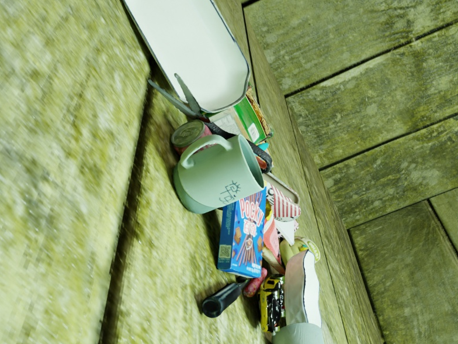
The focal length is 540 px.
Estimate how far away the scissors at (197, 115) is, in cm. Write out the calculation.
Edges: (148, 80), (270, 169)
True size parallel to the image plane ≈ 23.4 cm
Apparent size = √((270 - 148)² + (169 - 80)²) = 151 px
Depth = focal length × true size / apparent size = 540 × 23.4 / 151 = 83.7 cm
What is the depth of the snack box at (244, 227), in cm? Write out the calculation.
Edges: (263, 188), (255, 277)
True size parallel to the image plane ≈ 13.5 cm
Apparent size = √((263 - 255)² + (277 - 188)²) = 89 px
Depth = focal length × true size / apparent size = 540 × 13.5 / 89 = 81.9 cm
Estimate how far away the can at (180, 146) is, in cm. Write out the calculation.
Edges: (193, 119), (187, 209)
True size parallel to the image plane ≈ 13.7 cm
Apparent size = √((193 - 187)² + (209 - 119)²) = 90 px
Depth = focal length × true size / apparent size = 540 × 13.7 / 90 = 82.2 cm
